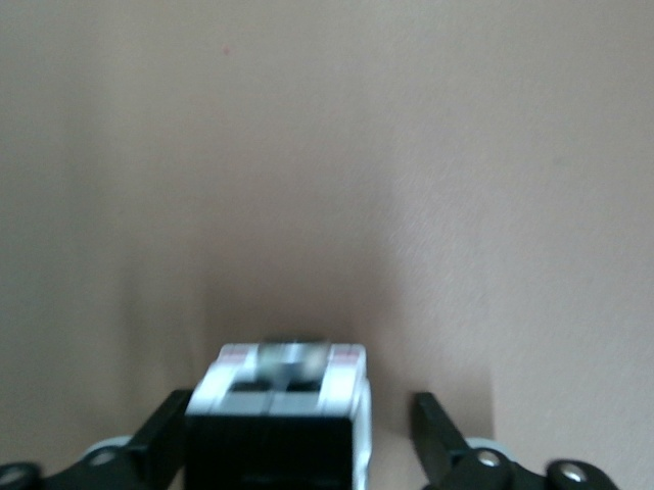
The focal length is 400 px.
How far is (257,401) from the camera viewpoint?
4.47 inches

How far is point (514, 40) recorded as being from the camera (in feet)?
0.47

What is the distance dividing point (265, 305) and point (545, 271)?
10.2 cm

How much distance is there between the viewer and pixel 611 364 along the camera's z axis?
0.14 m

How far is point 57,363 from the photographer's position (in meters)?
0.15

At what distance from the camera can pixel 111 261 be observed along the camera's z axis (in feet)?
0.48

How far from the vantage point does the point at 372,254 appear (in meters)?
0.14

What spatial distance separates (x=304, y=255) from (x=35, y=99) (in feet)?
0.40

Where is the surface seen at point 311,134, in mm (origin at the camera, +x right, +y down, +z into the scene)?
(-7, -42, 144)

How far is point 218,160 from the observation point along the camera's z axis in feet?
0.48

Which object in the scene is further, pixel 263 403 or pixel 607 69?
pixel 607 69

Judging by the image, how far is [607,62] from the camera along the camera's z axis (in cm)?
14.0

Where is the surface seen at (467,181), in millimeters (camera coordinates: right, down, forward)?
(50, -25, 144)

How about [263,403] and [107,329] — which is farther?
[107,329]

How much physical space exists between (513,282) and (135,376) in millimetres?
142

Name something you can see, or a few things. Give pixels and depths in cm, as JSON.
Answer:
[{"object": "jeep", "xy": [290, 393], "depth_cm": 11.8}]

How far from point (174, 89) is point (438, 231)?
4.43 inches
